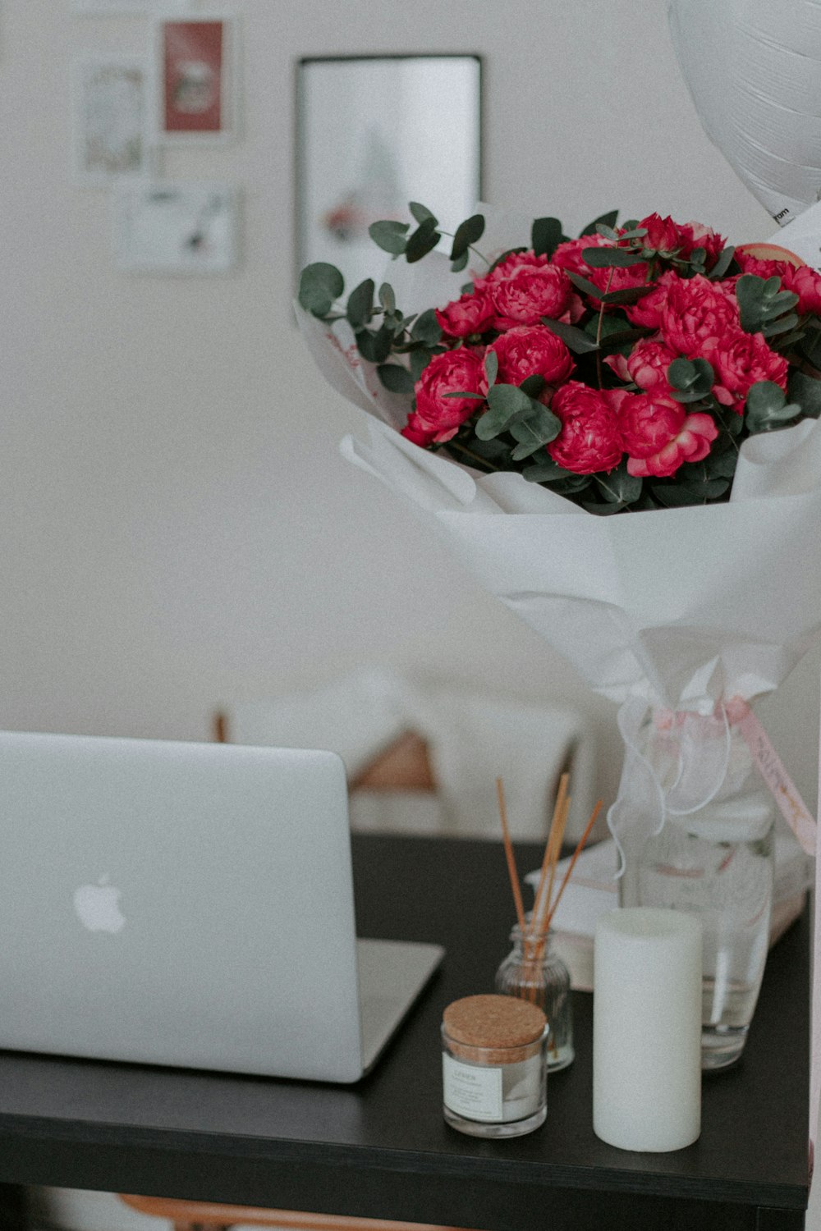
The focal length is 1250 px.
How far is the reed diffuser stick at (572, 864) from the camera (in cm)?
90.3
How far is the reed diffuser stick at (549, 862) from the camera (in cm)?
90.1
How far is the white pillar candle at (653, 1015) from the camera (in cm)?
78.1
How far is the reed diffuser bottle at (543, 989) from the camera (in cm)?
89.7
